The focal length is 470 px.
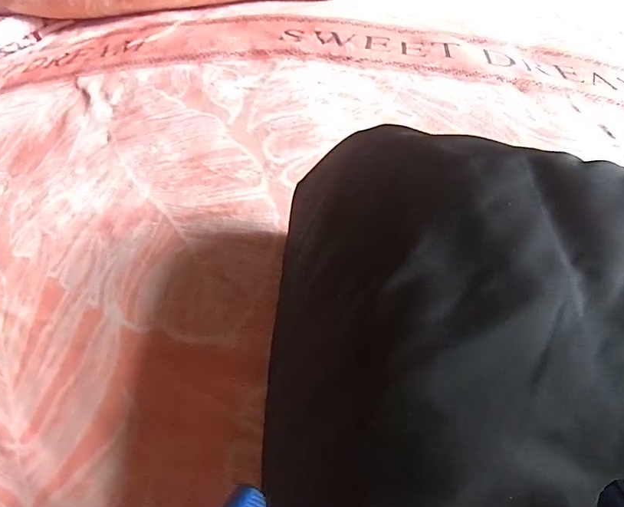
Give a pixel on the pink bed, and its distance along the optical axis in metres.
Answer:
(49,265), 0.281 metres

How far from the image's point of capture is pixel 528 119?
1.176 ft

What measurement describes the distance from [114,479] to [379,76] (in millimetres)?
368

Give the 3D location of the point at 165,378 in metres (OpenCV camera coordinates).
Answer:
(-0.075, 0.057, 0.221)

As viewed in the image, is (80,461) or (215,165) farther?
(215,165)

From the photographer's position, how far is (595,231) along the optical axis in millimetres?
142

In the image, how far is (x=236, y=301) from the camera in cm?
24.8

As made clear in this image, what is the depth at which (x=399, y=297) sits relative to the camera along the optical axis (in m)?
0.14

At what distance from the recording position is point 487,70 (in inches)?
16.46

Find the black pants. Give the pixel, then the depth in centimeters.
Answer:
(509, 387), 11.3 centimeters

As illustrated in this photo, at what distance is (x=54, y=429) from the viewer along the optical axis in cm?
20.7

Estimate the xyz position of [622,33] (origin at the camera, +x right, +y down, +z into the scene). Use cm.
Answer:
(43.9, -37.6, 56.2)

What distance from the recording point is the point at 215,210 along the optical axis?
11.57 inches

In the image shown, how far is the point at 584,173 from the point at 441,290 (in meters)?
0.08

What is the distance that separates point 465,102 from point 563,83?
13.1cm

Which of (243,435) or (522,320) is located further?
(243,435)

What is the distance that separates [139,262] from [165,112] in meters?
0.17

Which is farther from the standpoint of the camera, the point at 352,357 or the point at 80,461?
the point at 80,461

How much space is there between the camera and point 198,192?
30.6 cm
